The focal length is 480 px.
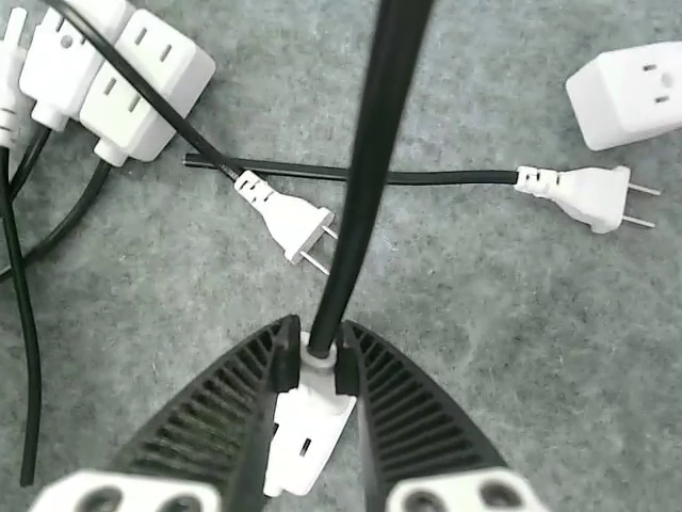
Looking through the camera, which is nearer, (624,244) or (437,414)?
(437,414)

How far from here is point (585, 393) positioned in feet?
0.589

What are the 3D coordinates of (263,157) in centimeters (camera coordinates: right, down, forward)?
(-3.0, -3.9, 20.2)

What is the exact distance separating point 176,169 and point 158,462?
0.506ft

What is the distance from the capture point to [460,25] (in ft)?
0.662

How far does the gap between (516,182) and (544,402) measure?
83 mm

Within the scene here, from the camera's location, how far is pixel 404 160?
0.196 meters

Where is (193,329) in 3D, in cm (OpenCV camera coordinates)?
(-5.9, 3.2, 19.9)

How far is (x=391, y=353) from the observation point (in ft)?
0.368

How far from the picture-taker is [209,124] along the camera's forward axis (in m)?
0.207

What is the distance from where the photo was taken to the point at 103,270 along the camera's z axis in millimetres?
210

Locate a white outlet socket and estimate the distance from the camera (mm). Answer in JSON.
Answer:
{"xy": [303, 431], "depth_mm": 171}

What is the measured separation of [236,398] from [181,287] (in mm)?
118

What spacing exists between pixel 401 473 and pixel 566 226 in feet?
0.463

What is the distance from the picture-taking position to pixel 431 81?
0.199 m

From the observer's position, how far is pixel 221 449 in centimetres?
8.5

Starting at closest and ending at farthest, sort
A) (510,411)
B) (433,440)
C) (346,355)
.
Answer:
1. (433,440)
2. (346,355)
3. (510,411)

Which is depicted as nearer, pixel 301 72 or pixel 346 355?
pixel 346 355
